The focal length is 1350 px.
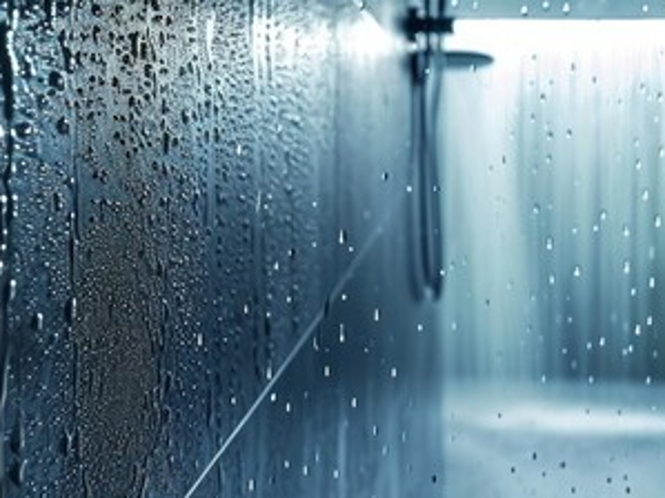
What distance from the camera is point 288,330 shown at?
1.18 m

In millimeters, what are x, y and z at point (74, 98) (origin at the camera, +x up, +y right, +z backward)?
(66, -113, -604)

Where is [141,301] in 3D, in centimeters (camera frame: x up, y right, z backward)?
(-3, -10, -74)

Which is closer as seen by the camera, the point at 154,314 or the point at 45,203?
the point at 45,203

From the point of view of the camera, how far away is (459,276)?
237 centimetres

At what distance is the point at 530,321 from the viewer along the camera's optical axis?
235cm

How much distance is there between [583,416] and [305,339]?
1.18 metres

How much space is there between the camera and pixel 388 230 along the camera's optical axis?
2001 mm

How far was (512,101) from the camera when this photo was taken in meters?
2.31

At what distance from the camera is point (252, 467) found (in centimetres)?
105

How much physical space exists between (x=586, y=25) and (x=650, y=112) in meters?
0.19

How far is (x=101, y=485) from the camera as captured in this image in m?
0.66

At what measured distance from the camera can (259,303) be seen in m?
1.06

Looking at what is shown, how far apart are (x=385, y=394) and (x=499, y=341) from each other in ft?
1.69

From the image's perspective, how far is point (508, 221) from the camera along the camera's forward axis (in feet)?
7.64

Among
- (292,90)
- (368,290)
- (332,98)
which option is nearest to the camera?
(292,90)

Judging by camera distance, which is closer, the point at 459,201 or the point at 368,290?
the point at 368,290

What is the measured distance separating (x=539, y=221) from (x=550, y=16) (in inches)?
13.8

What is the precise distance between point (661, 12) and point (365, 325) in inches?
35.4

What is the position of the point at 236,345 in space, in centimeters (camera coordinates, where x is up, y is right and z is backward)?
(-7, -7, -98)

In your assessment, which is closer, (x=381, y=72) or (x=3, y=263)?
(x=3, y=263)

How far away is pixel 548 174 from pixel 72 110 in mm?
1783

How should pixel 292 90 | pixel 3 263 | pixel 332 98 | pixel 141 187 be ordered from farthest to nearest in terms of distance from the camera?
pixel 332 98 > pixel 292 90 > pixel 141 187 > pixel 3 263
